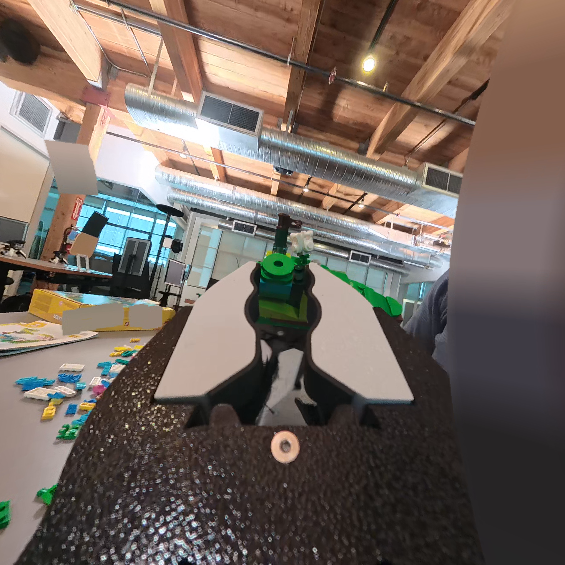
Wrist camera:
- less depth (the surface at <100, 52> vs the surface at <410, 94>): the surface at <410, 94>
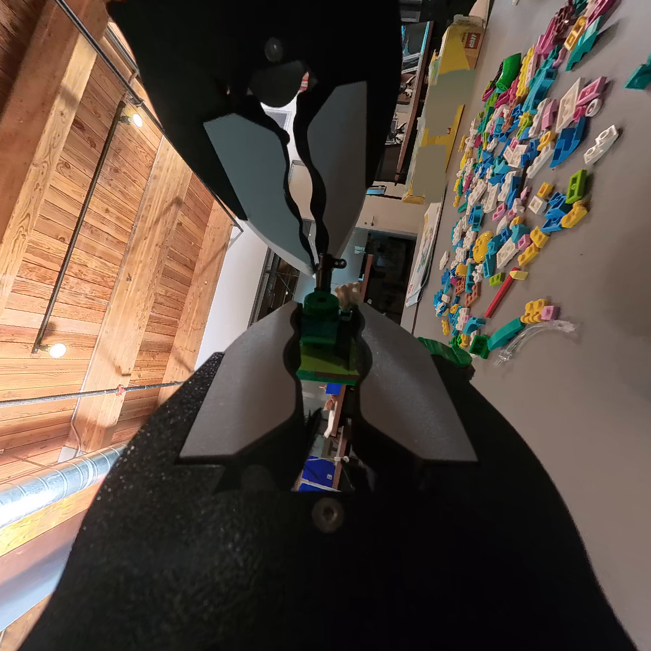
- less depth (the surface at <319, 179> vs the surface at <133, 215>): the surface at <319, 179>
